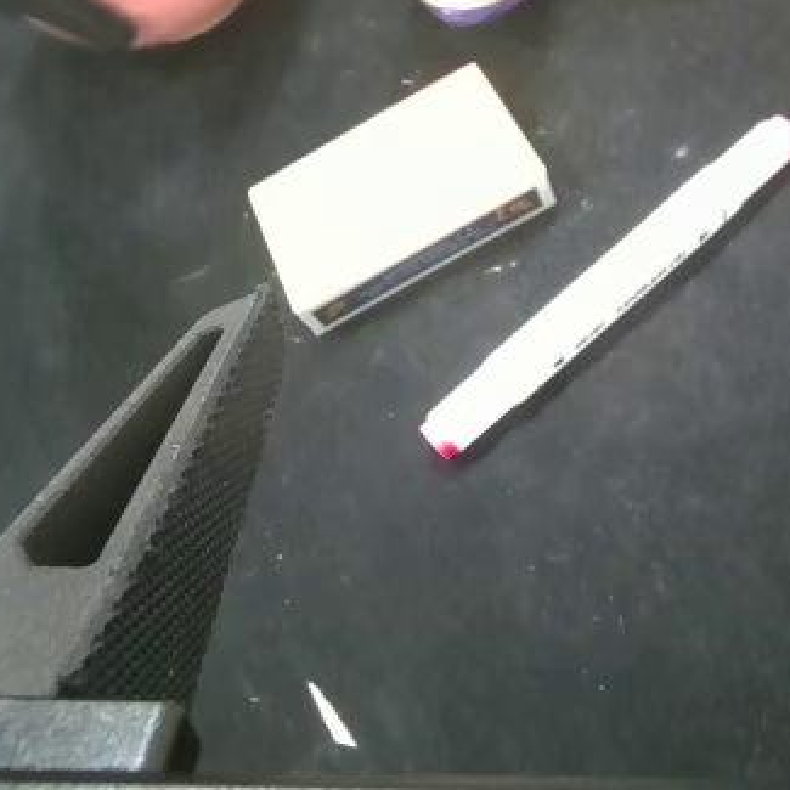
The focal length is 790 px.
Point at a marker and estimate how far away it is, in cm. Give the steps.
Position in the image: (613, 288)
Opposite edges: (594, 263), (633, 307)
Size in the image = √((633 − 594)² + (307 − 263)²) = 59 px
Physical size ≈ 1.8 cm
Distance = focal length × physical size ÷ size in the image = 790 × 1.8 ÷ 59 = 24.1 cm
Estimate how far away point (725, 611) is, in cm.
20.6
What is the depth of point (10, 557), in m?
0.080
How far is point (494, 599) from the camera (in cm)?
22.2
